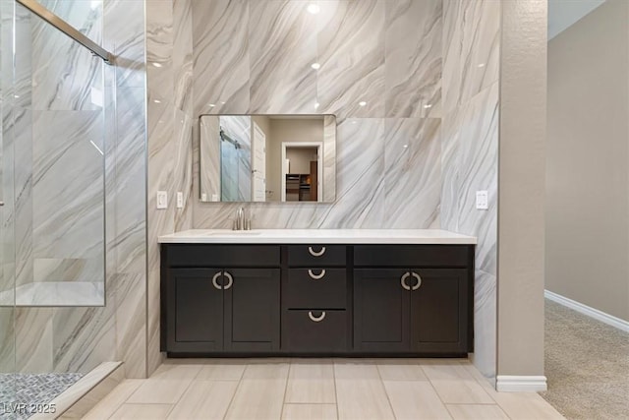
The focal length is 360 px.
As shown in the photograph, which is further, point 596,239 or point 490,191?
point 596,239

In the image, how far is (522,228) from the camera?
2164mm

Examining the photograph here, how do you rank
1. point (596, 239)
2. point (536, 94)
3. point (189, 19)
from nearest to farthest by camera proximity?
point (536, 94) → point (189, 19) → point (596, 239)

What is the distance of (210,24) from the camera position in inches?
121

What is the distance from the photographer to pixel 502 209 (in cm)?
216

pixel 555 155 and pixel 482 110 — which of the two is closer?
pixel 482 110

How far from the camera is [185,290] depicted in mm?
2498

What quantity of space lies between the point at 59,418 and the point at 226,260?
1174mm

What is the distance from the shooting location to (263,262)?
2502 mm

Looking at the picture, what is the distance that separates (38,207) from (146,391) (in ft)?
4.61

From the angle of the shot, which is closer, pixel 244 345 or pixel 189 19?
pixel 244 345

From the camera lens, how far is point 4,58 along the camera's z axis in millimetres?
2049

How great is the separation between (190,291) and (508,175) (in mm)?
2168

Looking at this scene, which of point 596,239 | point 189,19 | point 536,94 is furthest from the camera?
point 596,239

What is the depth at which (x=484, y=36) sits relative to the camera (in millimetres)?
2330

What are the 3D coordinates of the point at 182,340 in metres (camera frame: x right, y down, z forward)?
(-0.91, 0.90, 2.50)

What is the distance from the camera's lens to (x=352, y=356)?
8.58 ft

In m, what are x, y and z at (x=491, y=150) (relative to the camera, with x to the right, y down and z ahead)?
(1.08, -0.37, 2.23)

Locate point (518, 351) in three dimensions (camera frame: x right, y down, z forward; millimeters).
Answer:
(1217, 845, 2176)

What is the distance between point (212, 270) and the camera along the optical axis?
98.2 inches

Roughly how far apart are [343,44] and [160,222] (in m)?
2.06

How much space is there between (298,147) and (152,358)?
191 centimetres

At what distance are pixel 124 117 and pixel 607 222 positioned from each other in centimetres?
419
